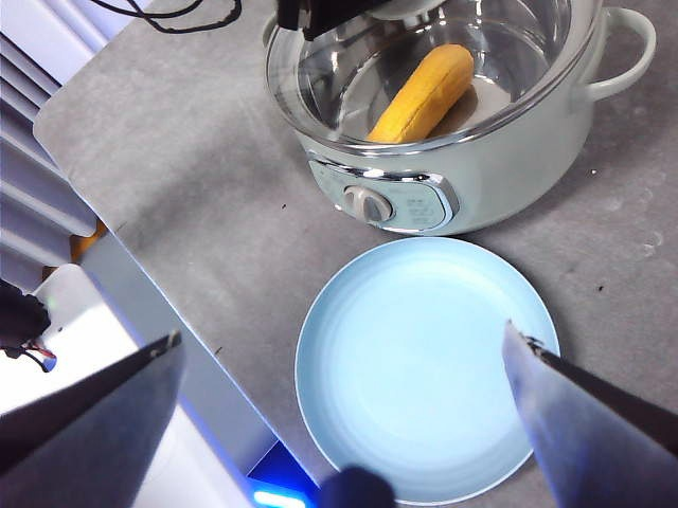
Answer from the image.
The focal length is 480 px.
[request] Need depth of the steamer at x=509, y=180 from the camera.
a) 7 inches
b) 3 inches
c) 13 inches
[reply] c
[request] Would you say the spot at x=628, y=458 or the yellow corn at x=423, y=95 is farther from the camera?
a) the spot at x=628, y=458
b) the yellow corn at x=423, y=95
[reply] b
[request] Let me check the distance from the steamer at x=509, y=180 to the plate at x=424, y=361.
a) 23 inches
b) 12 inches
c) 6 inches
[reply] c
[request] Distance to the spot at x=41, y=242 exceeds distance to the spot at x=372, y=294 by how much?
a) 27 inches
b) 11 inches
c) 17 inches
d) 43 inches
[reply] d
